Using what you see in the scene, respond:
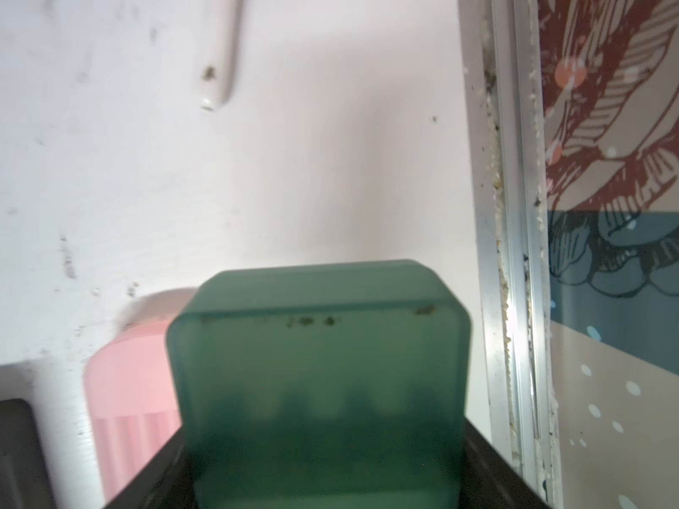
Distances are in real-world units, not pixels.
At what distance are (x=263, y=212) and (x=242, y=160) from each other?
1.05 inches

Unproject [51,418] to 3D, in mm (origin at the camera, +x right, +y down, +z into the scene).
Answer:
(-154, 82, 145)

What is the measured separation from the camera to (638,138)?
185mm

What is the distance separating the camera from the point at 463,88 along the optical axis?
16.0cm

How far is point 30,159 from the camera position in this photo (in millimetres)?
128

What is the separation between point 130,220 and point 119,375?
7.0cm

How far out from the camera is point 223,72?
0.436 ft

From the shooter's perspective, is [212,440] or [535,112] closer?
[212,440]

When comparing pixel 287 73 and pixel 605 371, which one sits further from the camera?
pixel 605 371

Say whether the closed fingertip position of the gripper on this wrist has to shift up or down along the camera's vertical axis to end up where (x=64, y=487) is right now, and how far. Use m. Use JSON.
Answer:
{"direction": "down", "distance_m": 0.070}

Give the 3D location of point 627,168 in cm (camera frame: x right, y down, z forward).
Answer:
(18.3, -5.2, 19.2)

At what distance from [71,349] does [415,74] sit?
8.91 inches

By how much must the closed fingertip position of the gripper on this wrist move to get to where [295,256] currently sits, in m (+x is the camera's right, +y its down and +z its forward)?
(-0.020, -0.049, 0.060)

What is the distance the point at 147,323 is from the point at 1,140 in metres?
0.104

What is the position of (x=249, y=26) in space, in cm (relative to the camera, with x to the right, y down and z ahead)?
(-4.4, -10.4, 13.6)

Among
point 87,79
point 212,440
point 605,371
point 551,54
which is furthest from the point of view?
point 605,371

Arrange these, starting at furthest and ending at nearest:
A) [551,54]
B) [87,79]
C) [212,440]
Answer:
[551,54], [87,79], [212,440]

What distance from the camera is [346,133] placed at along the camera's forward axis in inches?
5.98

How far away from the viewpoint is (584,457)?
0.250 metres

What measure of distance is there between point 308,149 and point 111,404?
0.152m

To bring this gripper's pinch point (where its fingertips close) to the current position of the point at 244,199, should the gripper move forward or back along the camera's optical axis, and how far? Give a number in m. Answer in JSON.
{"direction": "forward", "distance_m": 0.052}

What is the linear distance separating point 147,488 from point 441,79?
0.633 ft

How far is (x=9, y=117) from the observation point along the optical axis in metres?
0.124

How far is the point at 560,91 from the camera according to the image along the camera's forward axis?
0.688 ft

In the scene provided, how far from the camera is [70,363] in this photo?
143 mm

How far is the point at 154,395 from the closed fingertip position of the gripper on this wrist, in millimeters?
96
